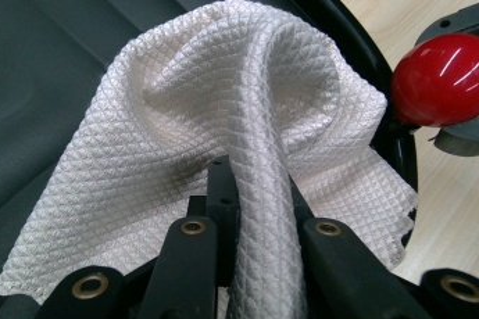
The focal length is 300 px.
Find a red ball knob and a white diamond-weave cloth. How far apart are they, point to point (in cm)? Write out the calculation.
Red ball knob: at (447, 79), depth ≈ 10.4 cm
White diamond-weave cloth: at (214, 60), depth ≈ 10.7 cm
Difference across the image ≈ 8.2 cm
Depth difference = 10.7 − 10.4 = 0.3 cm
Total distance = √(difference across the image² + depth difference²) = √(8.2² + 0.3²) = 8.2 cm
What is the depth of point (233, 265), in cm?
8.1
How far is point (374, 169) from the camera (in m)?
0.136
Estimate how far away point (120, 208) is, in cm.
14.3
